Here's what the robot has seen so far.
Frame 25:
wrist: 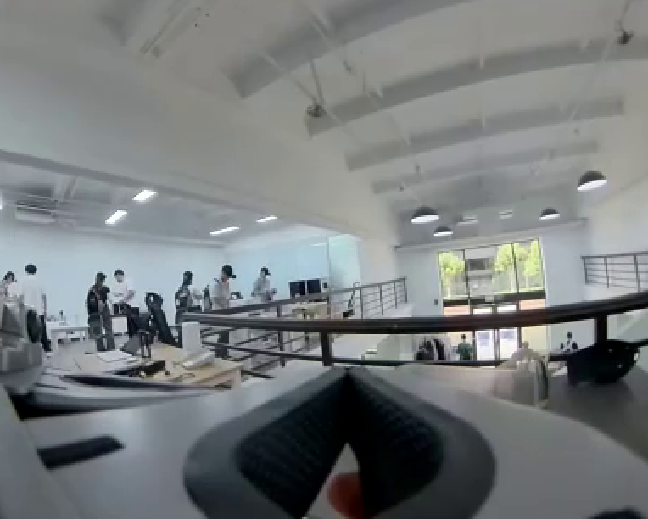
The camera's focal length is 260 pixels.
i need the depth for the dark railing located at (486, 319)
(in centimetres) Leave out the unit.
103
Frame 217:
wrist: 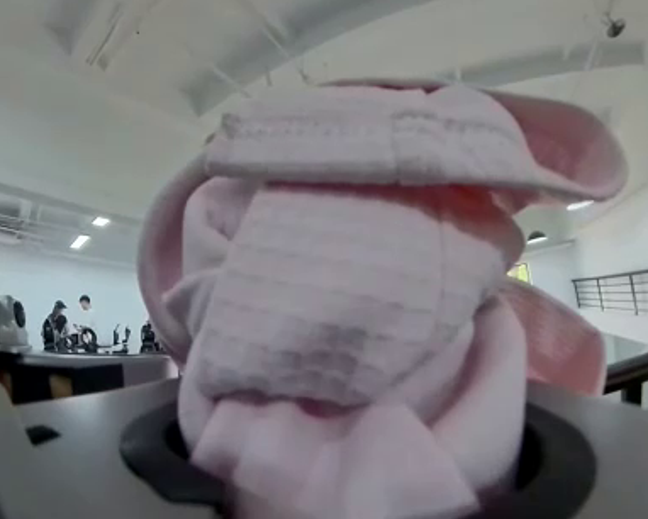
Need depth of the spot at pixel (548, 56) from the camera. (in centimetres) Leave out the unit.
181
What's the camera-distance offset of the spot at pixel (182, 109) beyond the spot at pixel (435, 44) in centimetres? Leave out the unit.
41
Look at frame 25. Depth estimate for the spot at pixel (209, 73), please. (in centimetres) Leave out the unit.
231
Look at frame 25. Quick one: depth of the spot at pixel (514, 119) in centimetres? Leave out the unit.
337
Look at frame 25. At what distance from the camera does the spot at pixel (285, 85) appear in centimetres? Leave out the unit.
276
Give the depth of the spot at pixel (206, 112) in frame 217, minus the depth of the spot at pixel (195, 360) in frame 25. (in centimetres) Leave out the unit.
91
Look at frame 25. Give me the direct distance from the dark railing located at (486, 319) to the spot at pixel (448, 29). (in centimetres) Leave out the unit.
298
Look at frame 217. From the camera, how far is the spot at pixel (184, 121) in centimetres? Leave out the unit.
243
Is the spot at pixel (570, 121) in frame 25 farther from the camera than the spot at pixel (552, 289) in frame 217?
Nope.
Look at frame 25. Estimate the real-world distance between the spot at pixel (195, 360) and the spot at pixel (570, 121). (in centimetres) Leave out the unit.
607
